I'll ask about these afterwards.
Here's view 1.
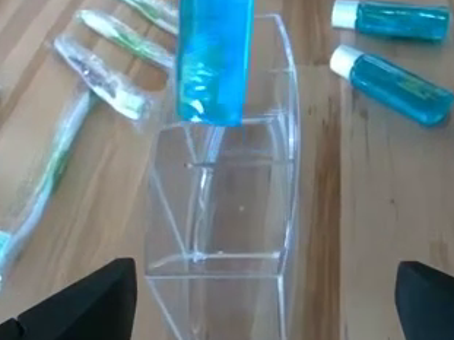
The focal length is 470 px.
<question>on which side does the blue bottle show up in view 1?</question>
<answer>Right</answer>
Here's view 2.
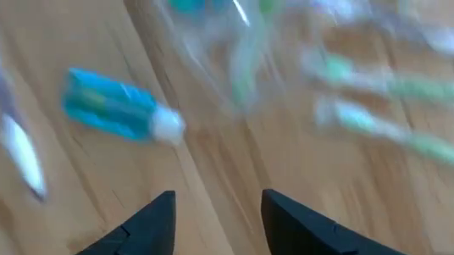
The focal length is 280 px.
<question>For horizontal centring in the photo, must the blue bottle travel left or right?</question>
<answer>Right</answer>
